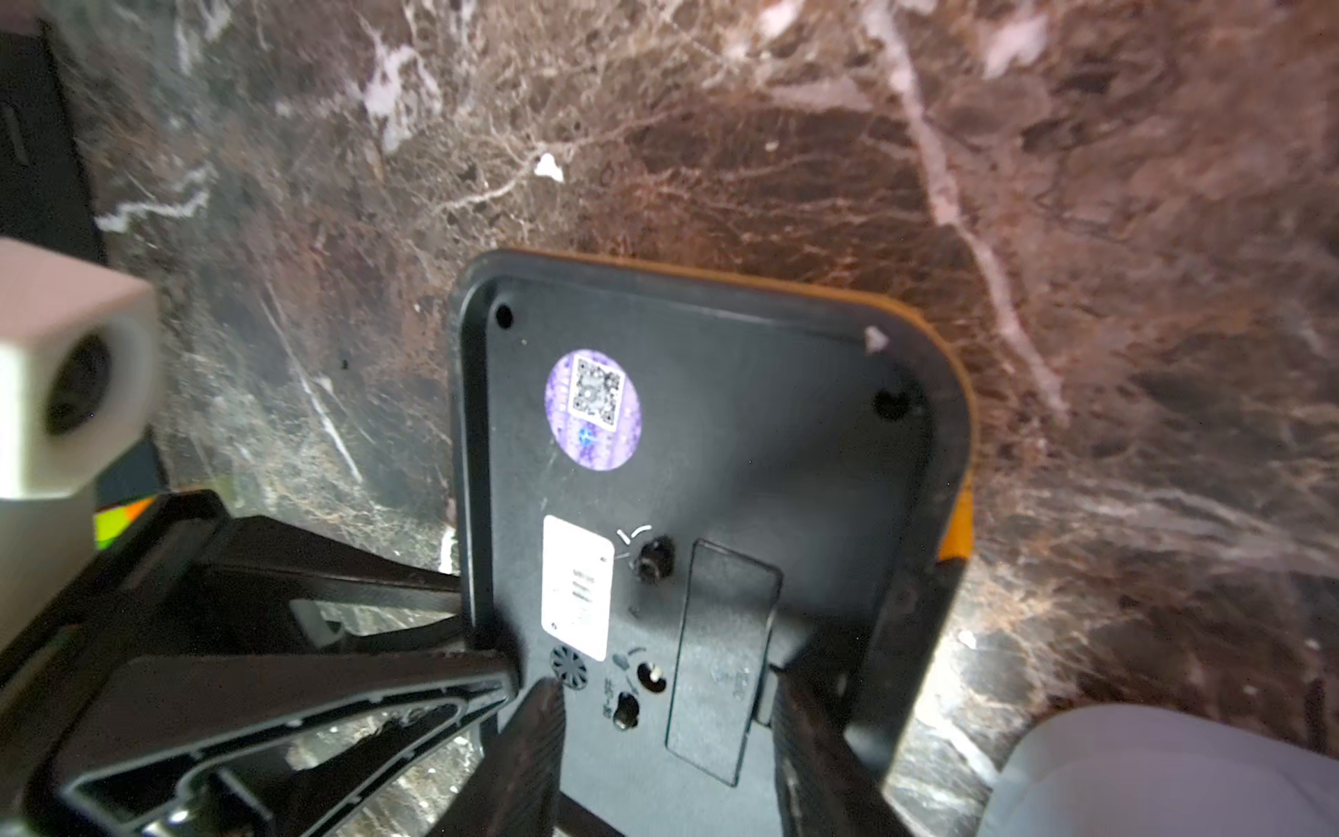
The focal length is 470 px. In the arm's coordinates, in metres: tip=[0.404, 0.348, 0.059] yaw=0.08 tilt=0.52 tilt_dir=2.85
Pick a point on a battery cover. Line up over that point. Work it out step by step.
Battery cover: at (717, 653)
Where the gripper would land: (685, 669)
Offset right in the image ≈ 0.008 m
Offset up in the image ≈ 0.006 m
Image right, in the arm's axes = (cos(yaw), sin(yaw)) = (cos(0.08), sin(0.08)) = (0.997, 0.080)
Image up, in the arm's axes = (-sin(yaw), cos(yaw)) = (-0.080, 0.997)
Move = offset right × image right + offset up × image up = 0.008 × (0.997, 0.080) + 0.006 × (-0.080, 0.997) = (0.007, 0.007) m
Target = tip + move = (0.404, 0.348) + (0.007, 0.007) = (0.411, 0.355) m
Length of the move = √(0.007² + 0.007²) = 0.010 m
Lined up before the move (within 0.02 m)? 0.010 < 0.02, so yes
